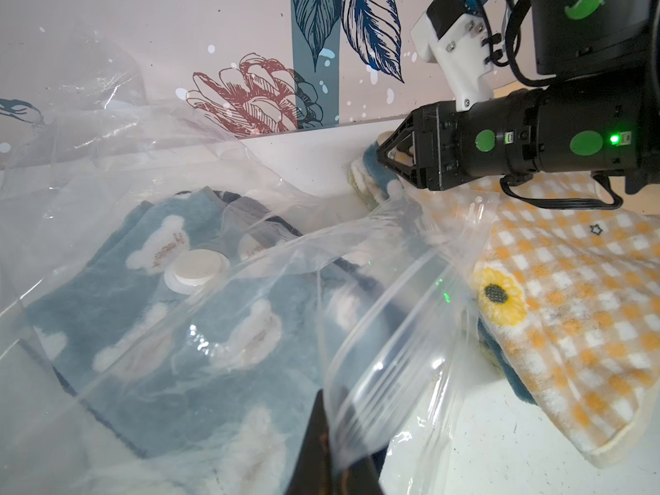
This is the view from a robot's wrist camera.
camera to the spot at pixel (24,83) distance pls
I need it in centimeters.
38.1 cm
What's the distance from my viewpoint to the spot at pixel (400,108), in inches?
23.7 in
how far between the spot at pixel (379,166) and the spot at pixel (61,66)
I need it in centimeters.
46.2 cm
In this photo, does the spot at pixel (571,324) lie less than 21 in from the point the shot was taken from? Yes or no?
Yes
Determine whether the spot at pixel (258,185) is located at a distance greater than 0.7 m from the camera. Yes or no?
No
